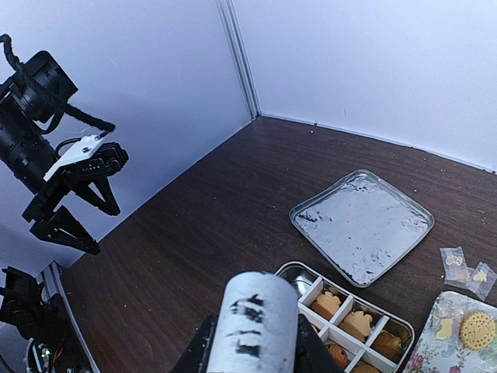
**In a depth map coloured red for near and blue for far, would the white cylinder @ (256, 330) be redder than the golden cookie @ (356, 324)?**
yes

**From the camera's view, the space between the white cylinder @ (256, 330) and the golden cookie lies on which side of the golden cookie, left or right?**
left

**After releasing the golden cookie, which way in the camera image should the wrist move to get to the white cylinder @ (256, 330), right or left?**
left

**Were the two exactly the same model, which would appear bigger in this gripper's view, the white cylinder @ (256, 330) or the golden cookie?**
the white cylinder

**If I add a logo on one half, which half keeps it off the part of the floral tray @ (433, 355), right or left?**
left

